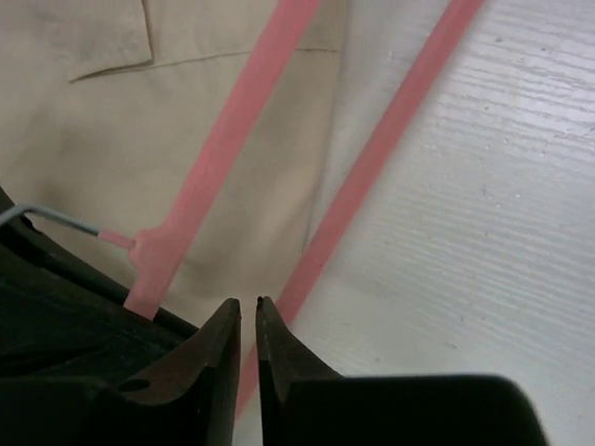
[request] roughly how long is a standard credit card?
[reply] about 8.6 cm
[request] Distance from the jaw tips to the spot at pixel x=106, y=31 along the approach axis? Measure in millimeters. Format: JSON
[reply] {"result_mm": 145}
[request] From the wrist camera view, how far is the spot at pixel x=85, y=137 from the fingertips? Measure in millimeters. Format: JSON
[reply] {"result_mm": 157}
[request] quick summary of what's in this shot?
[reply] Two long pinkish-red strips run diagonally past a piece of stitched beige fabric on a pale, shiny surface, with black gripper parts at the lower left and bottom edge.
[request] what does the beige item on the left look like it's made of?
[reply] woven fabric
[request] From the jaws, how far left or right is the spot at pixel x=106, y=31? Measure in millimeters. Format: JSON Use signs: + is right.
[reply] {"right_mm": -76}
